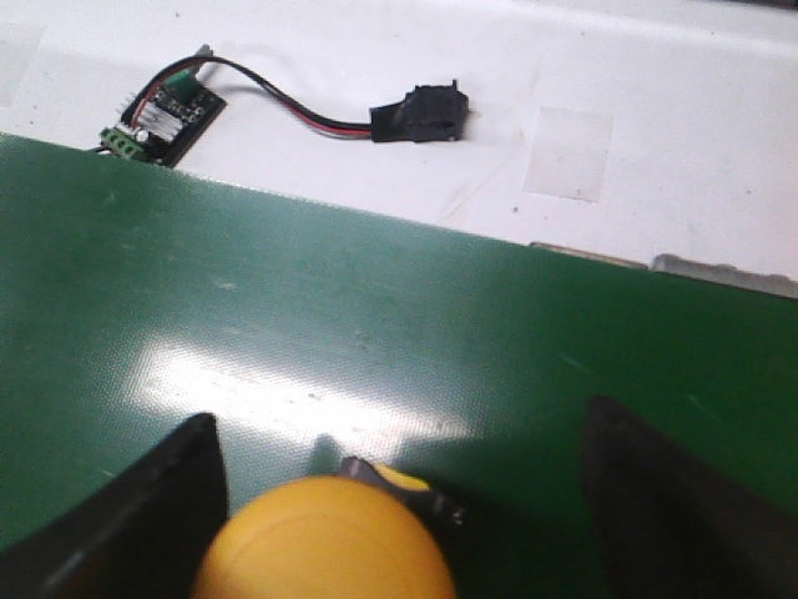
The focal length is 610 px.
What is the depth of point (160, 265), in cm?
18.4
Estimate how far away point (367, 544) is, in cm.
8.2
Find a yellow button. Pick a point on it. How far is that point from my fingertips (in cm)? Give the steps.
Where the fingertips would meet: at (410, 453), depth ≈ 11.7 cm
Yellow button: at (322, 537), depth ≈ 8.3 cm
Ahead = object depth - fingertip depth = 8.3 - 11.7 = -3.4 cm
Right of the fingertips ≈ -1.3 cm
Down from the fingertips ≈ 0.2 cm
Straight-line distance = sqrt(ahead^2 + right^2 + down^2) = sqrt((-3.4)^2 + (-1.3)^2 + 0.2^2) = 3.6 cm
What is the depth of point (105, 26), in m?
0.31
